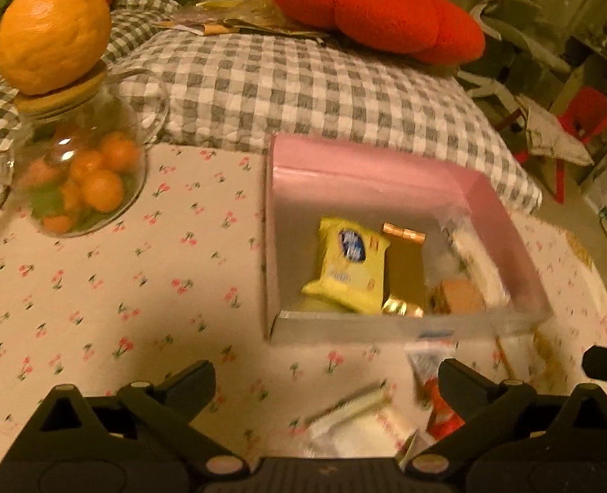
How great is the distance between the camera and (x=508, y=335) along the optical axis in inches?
10.75

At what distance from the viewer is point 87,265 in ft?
0.825

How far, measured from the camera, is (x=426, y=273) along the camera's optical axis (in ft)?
1.022

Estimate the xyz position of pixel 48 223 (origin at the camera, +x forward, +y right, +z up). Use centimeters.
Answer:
(24.6, -22.4, 2.6)

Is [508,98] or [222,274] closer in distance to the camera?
[222,274]

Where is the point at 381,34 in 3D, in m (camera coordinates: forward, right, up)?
(0.400, 0.098, 0.288)

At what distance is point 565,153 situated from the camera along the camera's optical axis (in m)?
0.967

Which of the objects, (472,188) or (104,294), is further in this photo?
(472,188)

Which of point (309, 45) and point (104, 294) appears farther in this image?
point (309, 45)

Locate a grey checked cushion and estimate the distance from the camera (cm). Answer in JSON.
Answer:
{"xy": [306, 85], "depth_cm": 36.7}

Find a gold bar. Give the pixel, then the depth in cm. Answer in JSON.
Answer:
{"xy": [404, 272], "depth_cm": 29.1}

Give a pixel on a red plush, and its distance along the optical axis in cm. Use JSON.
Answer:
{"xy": [376, 10], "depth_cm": 37.0}

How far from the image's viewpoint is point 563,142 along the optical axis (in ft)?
3.187

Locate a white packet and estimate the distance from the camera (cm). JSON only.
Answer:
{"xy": [362, 423], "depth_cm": 19.8}

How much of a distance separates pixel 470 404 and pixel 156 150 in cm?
36.4

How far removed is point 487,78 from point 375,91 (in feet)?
5.796

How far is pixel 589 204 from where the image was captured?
4.227 ft

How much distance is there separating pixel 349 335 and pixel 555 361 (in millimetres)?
235

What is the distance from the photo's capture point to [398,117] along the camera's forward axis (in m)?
0.380

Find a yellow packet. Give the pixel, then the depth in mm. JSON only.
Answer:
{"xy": [351, 265], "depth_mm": 265}

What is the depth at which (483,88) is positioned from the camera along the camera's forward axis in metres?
1.568

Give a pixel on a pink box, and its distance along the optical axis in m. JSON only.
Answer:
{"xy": [367, 164], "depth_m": 0.367}

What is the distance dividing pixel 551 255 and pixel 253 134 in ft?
1.349
